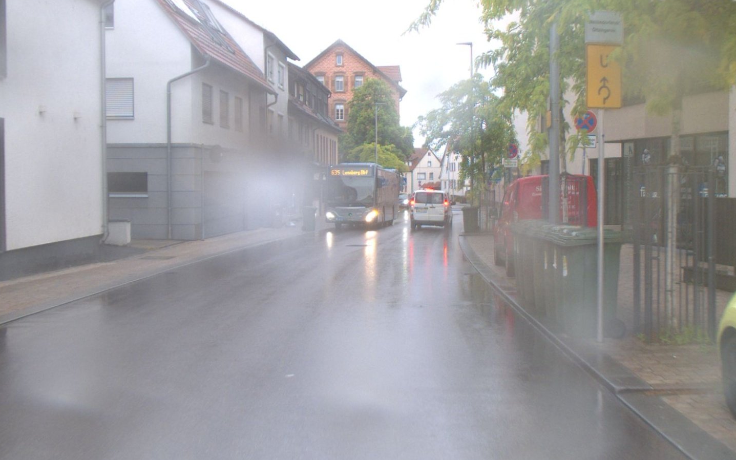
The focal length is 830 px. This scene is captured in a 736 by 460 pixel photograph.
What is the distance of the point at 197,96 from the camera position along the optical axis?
26.6 meters

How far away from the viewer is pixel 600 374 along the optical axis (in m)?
7.29

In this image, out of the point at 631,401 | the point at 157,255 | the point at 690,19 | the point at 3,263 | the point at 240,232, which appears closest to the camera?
the point at 631,401

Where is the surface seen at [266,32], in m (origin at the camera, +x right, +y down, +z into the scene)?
(-4.68, -8.71, 37.83)

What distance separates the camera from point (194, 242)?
2590 cm

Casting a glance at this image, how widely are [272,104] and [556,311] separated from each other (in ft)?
98.5

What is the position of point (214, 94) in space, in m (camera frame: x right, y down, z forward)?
(-5.41, -4.55, 28.92)

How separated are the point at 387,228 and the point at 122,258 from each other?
20.1 meters

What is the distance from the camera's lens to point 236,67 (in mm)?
30207

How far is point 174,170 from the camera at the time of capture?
26.4 metres

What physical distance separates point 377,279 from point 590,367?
7.66 m

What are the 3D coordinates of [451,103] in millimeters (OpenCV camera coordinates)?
(3561, -5090, 34809)

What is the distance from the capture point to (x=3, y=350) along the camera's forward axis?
14226 mm

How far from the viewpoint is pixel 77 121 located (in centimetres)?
1720

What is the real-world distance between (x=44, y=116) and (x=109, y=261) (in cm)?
497

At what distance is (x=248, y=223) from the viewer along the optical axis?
113 feet

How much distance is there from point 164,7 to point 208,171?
5.38 metres

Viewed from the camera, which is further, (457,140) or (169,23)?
(457,140)

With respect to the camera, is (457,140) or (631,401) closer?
(631,401)

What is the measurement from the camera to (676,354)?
7.74 meters

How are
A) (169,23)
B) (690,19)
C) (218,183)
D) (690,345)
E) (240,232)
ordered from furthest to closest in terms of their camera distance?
(240,232)
(218,183)
(169,23)
(690,345)
(690,19)

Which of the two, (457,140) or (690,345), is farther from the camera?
(457,140)

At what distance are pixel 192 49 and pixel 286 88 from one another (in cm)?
1891
